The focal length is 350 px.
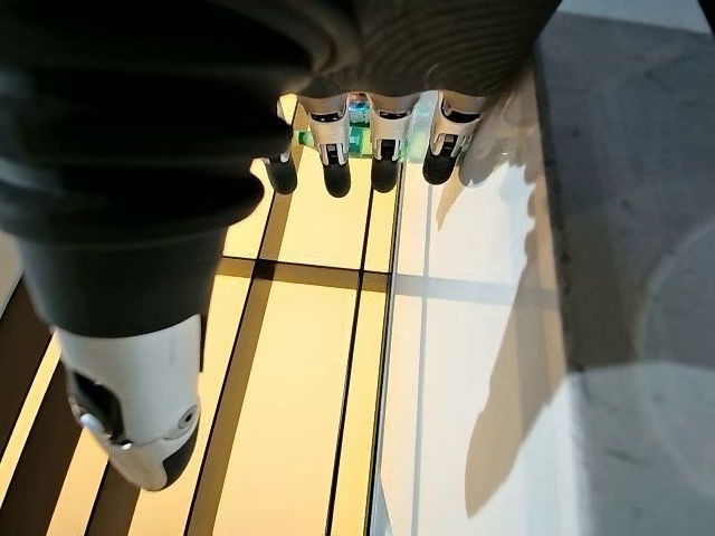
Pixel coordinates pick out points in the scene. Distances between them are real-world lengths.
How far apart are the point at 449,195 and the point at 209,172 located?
4.76 inches

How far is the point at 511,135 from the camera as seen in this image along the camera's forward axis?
79mm

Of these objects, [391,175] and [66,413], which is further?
[66,413]

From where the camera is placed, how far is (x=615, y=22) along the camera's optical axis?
73 millimetres

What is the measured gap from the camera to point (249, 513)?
0.506 m

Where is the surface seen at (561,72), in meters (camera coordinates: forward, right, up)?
(0.070, 0.043, 0.042)

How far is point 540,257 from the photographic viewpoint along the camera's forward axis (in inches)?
2.37

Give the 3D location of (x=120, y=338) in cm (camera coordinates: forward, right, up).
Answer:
(6.1, -3.8, -0.9)

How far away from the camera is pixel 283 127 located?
0.195 feet

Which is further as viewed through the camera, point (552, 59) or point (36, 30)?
point (552, 59)

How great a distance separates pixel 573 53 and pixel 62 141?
0.091 metres

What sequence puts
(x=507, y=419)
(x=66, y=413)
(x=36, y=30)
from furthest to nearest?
(x=66, y=413) → (x=507, y=419) → (x=36, y=30)

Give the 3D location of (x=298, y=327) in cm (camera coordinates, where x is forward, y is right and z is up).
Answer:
(61.4, -7.3, -7.5)

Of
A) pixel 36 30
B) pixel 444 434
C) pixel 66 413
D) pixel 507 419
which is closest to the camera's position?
pixel 36 30

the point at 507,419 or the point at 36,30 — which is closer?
the point at 36,30

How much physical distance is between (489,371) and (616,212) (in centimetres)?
4.1

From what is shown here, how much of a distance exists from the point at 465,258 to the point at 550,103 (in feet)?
0.175

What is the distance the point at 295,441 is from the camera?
1.771 ft

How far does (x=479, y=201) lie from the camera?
4.06 inches

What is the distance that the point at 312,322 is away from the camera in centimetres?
61.7

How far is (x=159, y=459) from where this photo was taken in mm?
82

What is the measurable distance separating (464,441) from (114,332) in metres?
0.089

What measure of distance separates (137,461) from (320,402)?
503 mm
